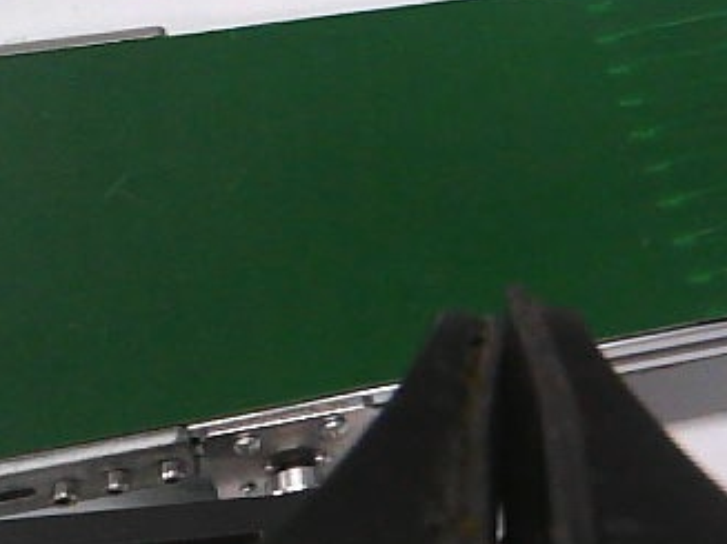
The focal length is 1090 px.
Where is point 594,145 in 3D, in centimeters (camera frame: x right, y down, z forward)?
(7.8, -4.2, 36.0)

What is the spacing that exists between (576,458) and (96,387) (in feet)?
0.86

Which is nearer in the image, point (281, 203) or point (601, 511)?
point (601, 511)

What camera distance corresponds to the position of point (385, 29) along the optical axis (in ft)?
1.28

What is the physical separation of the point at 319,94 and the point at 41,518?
156mm

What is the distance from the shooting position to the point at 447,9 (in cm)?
39.5

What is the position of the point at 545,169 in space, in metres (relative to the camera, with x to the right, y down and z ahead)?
(0.060, -0.033, 0.357)

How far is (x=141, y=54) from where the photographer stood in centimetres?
39.2

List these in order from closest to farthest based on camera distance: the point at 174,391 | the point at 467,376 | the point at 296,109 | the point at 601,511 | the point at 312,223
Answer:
the point at 601,511 < the point at 467,376 < the point at 174,391 < the point at 312,223 < the point at 296,109

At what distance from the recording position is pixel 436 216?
13.82 inches

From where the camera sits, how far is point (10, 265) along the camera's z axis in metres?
0.35

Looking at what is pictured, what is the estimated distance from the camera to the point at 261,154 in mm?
368

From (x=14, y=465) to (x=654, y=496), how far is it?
0.27 metres

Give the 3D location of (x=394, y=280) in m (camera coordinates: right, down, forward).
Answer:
(0.010, 0.003, 0.341)

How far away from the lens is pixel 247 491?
345 millimetres

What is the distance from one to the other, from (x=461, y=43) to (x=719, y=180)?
105 millimetres

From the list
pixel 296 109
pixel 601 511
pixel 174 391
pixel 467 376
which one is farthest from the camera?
pixel 296 109

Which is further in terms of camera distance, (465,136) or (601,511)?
(465,136)

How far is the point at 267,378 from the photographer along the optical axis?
0.33 metres

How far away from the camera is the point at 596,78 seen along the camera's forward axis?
37.5cm

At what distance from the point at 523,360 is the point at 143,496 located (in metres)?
0.24

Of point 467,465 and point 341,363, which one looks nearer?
point 467,465

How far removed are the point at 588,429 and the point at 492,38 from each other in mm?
315
